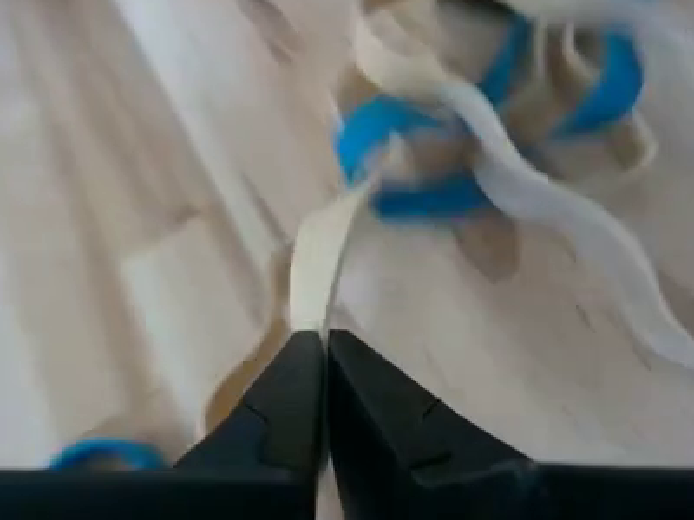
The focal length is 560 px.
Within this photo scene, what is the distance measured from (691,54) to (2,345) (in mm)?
246

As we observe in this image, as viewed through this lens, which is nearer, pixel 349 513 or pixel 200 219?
pixel 349 513

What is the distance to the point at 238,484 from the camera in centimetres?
3.4

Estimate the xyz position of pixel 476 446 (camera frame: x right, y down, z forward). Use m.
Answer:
(0.014, 0.021, 0.065)

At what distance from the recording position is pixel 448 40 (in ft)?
0.64

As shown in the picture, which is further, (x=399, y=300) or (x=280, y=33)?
(x=280, y=33)

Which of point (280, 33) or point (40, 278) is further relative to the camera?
point (280, 33)

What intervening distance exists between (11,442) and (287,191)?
12.6 centimetres

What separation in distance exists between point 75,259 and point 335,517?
0.13m

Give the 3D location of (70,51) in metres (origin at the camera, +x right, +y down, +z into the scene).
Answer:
(-0.123, -0.093, 0.235)

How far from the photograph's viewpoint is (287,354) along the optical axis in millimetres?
92

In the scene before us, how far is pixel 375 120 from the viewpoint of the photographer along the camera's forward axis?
16.4 centimetres

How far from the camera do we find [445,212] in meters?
0.18

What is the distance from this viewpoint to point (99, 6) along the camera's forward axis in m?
0.24

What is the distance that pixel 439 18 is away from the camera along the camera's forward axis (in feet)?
0.65

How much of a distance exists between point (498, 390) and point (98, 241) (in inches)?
5.66

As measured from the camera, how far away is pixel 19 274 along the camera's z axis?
7.77 inches

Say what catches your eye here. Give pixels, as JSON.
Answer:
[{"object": "tan band", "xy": [313, 266]}]
